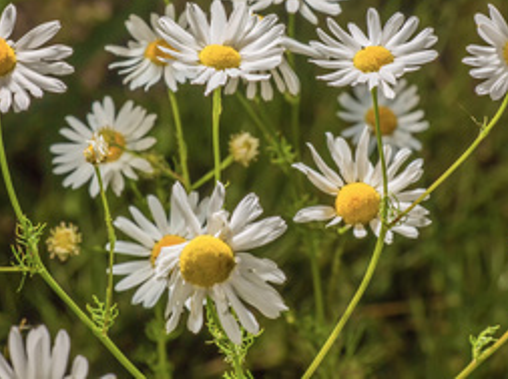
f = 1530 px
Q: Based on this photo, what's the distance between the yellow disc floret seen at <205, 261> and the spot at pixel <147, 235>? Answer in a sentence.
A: They're about 39 mm apart.
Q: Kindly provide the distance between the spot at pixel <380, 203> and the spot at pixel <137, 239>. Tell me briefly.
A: Straight line: 58 mm.
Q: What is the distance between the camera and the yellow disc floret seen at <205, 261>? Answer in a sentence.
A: I'd say 324 mm.
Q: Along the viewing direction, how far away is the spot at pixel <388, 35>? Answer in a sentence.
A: The depth is 359 mm.
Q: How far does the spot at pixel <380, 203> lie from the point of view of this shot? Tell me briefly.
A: 358 mm or so.
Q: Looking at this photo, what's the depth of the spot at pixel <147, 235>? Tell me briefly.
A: Looks like 360 mm.
